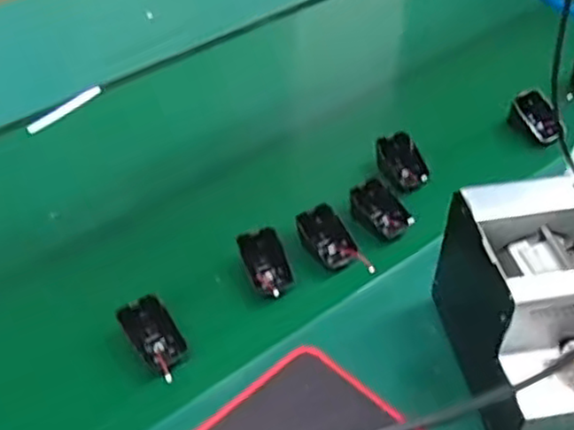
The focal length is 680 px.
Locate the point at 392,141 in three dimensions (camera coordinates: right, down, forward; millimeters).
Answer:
(121, -84, 805)

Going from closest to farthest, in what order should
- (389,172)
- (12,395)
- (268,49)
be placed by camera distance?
(389,172)
(12,395)
(268,49)

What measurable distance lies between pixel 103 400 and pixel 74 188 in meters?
0.36

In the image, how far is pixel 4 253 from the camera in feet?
3.48

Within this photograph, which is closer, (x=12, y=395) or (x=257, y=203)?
(x=12, y=395)

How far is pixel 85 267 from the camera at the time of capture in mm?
1136

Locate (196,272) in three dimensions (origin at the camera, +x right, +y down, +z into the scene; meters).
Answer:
(-0.162, 0.103, 1.201)

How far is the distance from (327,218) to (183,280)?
543mm

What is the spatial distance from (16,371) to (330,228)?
0.62m

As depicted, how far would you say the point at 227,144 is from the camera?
120.6 centimetres

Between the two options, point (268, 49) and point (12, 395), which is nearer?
point (12, 395)

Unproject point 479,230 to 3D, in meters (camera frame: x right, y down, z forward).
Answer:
(0.148, 0.013, 0.535)

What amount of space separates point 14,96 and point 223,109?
0.34 meters

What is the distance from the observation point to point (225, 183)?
3.987ft

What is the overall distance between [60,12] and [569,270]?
0.94 metres

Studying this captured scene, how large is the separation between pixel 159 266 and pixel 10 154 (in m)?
0.31

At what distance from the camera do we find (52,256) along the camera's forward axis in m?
1.11

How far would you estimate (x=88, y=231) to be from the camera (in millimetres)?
1141

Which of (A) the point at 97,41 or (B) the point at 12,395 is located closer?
(B) the point at 12,395

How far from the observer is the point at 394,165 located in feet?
2.62

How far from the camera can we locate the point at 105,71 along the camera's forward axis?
118.2 cm

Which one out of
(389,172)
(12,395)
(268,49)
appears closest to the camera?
(389,172)

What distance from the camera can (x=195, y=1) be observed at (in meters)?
1.18
